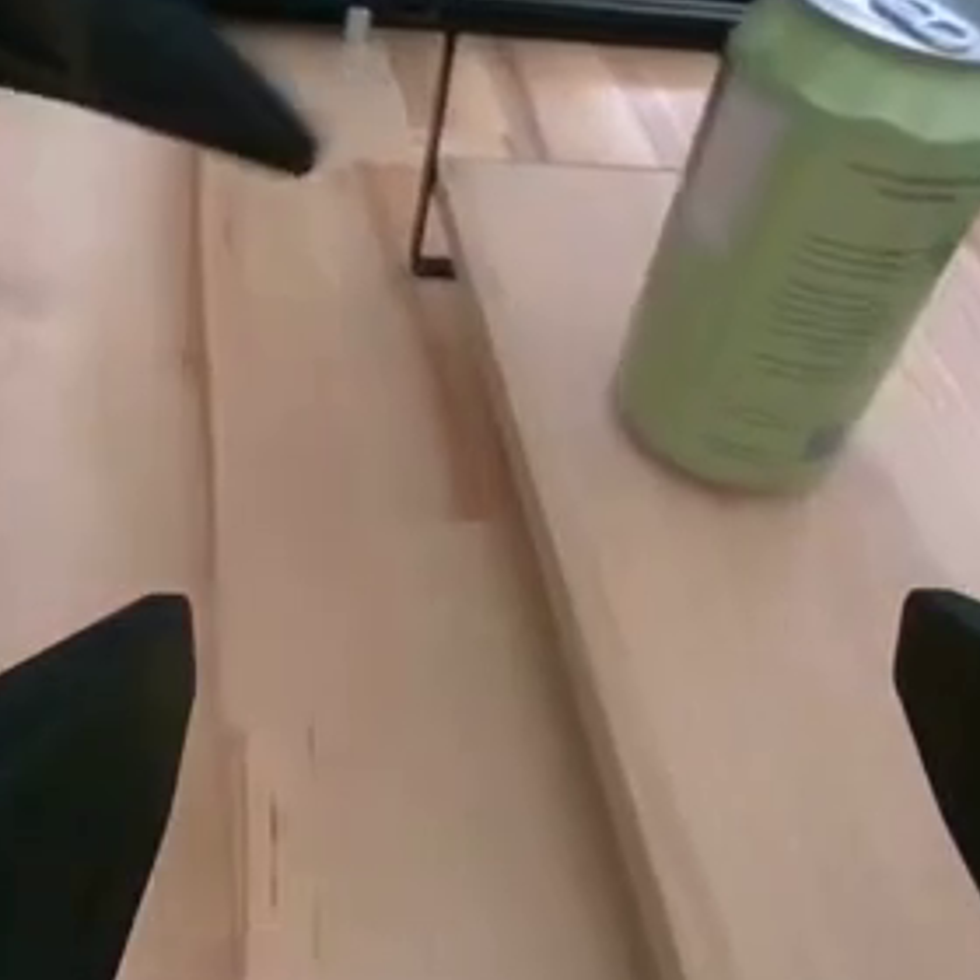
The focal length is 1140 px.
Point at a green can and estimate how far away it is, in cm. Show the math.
Pixel: (813, 222)
Opposite edges: (683, 176), (944, 266)
Apparent size = sqrt((944 - 683)^2 + (266 - 176)^2) = 276 px
True size: about 6.0 cm
Distance = focal length * true size / apparent size = 1140 * 6.0 / 276 = 24.8 cm
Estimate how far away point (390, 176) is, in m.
0.473
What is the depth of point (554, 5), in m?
0.594
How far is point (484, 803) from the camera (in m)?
0.273
